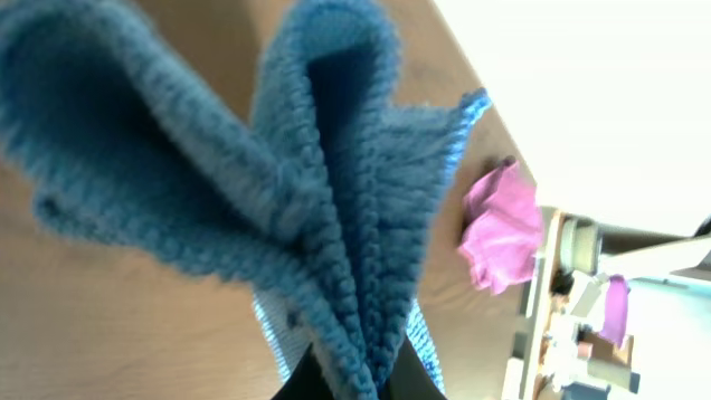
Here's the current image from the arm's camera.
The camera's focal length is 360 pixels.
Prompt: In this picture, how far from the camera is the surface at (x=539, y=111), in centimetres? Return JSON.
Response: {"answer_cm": 66.2}

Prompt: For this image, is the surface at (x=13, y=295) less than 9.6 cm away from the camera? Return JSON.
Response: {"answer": false}

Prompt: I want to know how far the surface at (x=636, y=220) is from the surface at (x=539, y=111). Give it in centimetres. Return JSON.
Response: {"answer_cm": 75.1}

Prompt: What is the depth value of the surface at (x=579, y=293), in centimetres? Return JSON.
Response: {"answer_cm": 123.5}

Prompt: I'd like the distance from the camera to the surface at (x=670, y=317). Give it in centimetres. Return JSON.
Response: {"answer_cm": 217.7}

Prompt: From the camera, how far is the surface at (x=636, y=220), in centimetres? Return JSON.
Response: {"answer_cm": 112.4}

